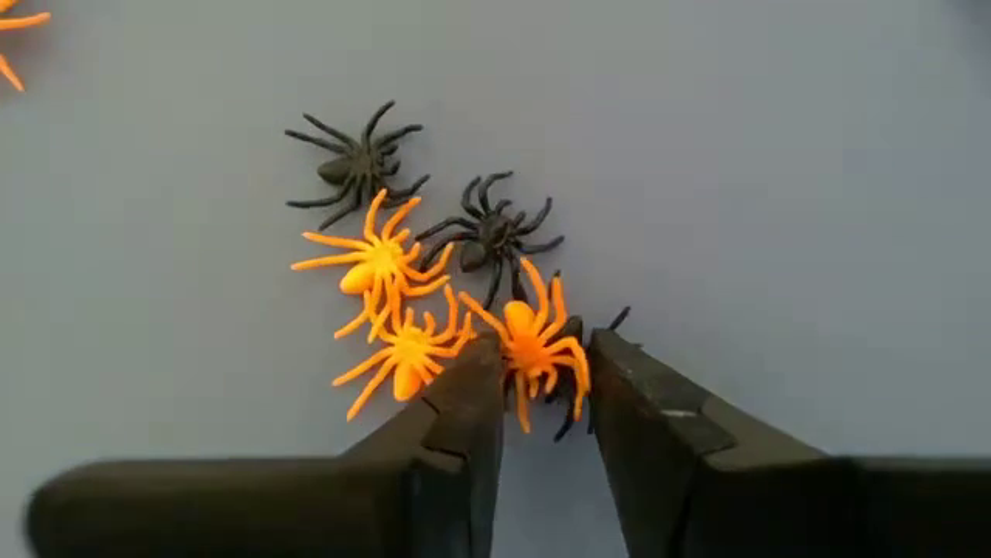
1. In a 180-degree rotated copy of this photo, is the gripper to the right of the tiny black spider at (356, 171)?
No
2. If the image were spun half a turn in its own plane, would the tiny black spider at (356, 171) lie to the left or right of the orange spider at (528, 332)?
Right
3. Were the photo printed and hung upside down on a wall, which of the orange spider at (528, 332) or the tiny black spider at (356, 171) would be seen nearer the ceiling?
The orange spider
